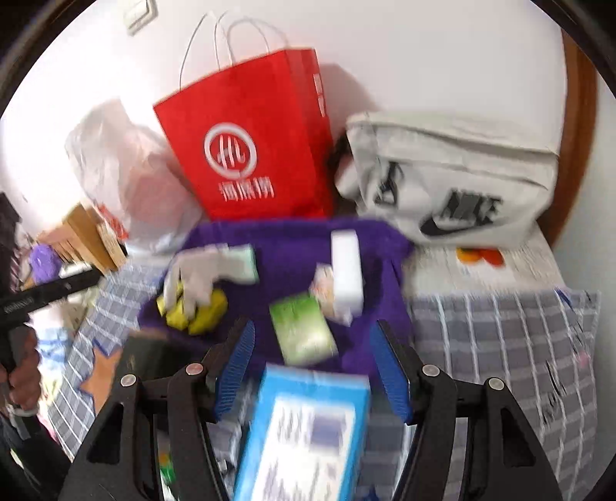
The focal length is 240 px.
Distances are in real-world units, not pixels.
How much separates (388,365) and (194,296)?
0.25m

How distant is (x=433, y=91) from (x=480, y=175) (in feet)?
0.55

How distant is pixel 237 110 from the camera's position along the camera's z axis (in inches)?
9.52

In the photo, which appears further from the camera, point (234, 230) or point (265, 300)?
point (234, 230)

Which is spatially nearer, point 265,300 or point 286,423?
point 286,423

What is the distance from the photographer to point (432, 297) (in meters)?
0.26

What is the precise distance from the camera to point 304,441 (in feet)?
0.47

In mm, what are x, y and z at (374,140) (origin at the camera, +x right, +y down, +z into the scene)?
(76, -151, 262)

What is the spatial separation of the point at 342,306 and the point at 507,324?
0.21m

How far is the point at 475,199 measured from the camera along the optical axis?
0.24 meters

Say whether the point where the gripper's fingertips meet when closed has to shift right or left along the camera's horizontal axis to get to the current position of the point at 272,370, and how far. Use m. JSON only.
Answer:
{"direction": "left", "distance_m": 0.036}

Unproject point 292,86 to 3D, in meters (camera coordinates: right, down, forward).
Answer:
(-0.023, -0.198, 0.213)

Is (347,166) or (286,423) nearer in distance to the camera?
(286,423)

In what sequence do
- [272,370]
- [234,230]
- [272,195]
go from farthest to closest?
[234,230], [272,195], [272,370]

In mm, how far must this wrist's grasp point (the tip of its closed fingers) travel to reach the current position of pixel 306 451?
105

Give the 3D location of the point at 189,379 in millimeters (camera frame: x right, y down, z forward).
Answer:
(-42, 40, 66)

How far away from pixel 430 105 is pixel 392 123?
140mm

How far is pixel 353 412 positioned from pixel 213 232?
352 millimetres

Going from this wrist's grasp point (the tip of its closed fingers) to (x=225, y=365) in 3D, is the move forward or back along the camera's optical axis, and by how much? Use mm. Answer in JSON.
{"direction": "back", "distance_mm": 53}

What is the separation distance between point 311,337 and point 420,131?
0.871ft

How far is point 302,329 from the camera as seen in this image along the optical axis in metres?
0.24

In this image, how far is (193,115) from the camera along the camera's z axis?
25.2 centimetres

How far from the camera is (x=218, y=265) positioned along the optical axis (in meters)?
0.30

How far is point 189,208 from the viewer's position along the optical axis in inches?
15.70

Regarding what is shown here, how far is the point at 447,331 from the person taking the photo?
22.8cm

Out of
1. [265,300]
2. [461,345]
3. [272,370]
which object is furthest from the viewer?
[265,300]

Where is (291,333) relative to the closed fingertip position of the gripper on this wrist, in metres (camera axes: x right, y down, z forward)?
(-0.023, 0.037, 0.108)
